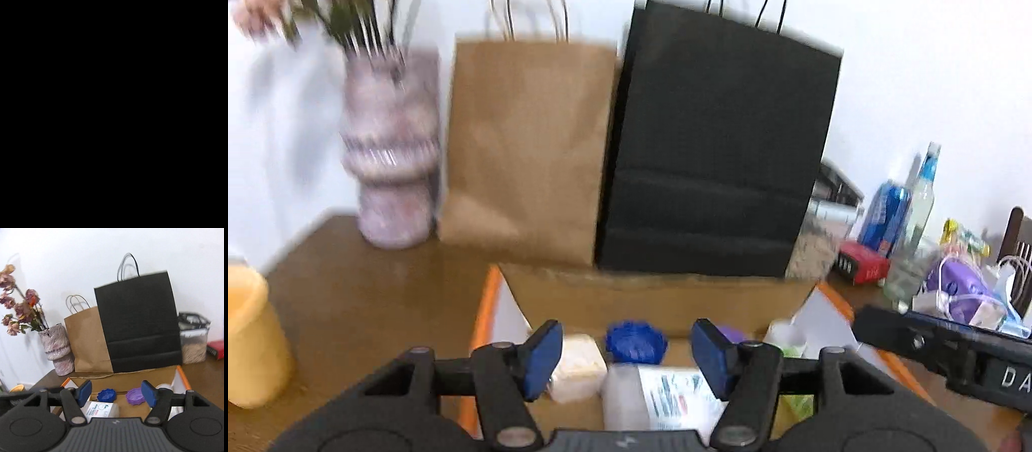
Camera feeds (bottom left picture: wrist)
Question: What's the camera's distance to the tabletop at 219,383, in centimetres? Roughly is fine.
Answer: 25 cm

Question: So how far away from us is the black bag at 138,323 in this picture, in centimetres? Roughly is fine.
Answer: 40 cm

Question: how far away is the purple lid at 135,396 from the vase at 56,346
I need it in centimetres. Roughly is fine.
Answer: 41 cm

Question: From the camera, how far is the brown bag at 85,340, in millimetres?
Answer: 529 mm

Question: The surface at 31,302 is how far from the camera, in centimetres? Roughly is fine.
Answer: 37 cm

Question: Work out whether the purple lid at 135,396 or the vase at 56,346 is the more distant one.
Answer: the vase

